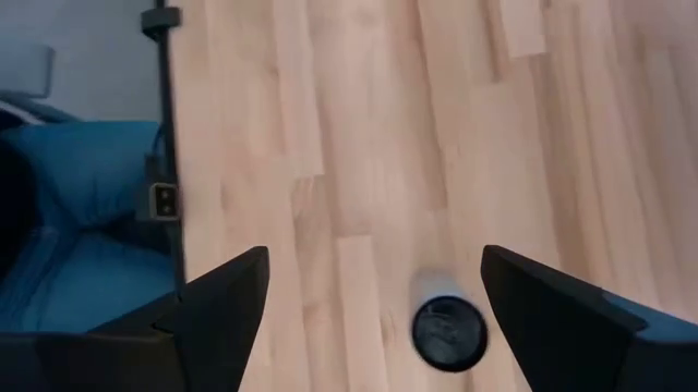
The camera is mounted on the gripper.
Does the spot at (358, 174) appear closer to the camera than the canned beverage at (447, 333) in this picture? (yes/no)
no
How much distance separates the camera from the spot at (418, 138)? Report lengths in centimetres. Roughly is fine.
42 cm, roughly.
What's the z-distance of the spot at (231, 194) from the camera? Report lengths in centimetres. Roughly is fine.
45 cm from the camera.
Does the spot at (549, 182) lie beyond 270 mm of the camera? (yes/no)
yes
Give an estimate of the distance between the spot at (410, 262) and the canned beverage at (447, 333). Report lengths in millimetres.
About 158 mm.
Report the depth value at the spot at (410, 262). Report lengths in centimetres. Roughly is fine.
It's 41 cm away.
